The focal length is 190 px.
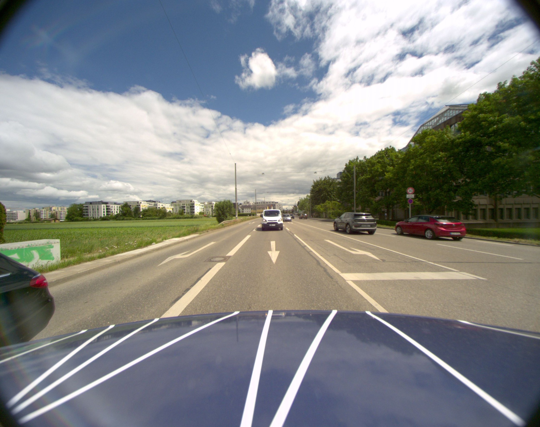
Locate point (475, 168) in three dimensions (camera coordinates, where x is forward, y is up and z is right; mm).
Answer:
(17454, 4314, 18805)

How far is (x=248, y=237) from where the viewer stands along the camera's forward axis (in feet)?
43.8

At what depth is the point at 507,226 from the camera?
28170mm

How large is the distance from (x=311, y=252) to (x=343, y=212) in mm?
34947

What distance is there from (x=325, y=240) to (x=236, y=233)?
8.08 meters

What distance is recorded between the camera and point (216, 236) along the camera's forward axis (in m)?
14.3

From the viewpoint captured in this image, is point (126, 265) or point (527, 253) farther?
point (527, 253)

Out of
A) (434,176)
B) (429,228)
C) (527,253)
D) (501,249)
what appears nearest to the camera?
(527,253)

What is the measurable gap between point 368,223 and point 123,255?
12.4 meters

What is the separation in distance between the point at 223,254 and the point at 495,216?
134ft

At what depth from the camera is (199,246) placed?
9.81 meters

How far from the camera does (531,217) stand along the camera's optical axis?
28354 millimetres

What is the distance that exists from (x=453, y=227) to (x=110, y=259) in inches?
603

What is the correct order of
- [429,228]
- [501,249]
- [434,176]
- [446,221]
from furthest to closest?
[434,176], [429,228], [446,221], [501,249]

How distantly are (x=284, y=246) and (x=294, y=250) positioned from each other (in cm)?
95

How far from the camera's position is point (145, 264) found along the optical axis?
21.5ft

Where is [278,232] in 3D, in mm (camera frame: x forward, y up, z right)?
(16054, -1471, 617)

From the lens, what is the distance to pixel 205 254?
7.95 meters

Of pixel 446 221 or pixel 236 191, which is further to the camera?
pixel 236 191

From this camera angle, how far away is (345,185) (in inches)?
1473

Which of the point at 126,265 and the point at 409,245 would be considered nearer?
the point at 126,265

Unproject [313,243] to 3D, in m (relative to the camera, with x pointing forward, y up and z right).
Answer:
(10.34, -1.51, 2.31)

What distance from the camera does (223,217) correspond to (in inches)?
1005
